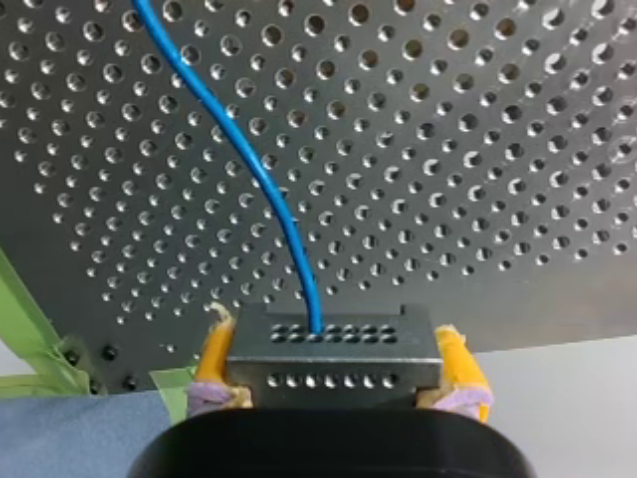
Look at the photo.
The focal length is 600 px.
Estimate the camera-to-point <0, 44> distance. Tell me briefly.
The estimated depth of point <0, 44> from the camera is 0.287m.

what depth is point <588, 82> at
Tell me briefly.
Point <588, 82> sits 0.273m from the camera.

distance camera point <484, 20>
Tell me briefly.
The estimated depth of point <484, 20> from the camera is 0.262m.

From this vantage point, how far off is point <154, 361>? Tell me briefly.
Relative to the camera, point <154, 361> sits at a depth of 0.409m.

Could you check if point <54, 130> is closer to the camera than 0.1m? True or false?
false

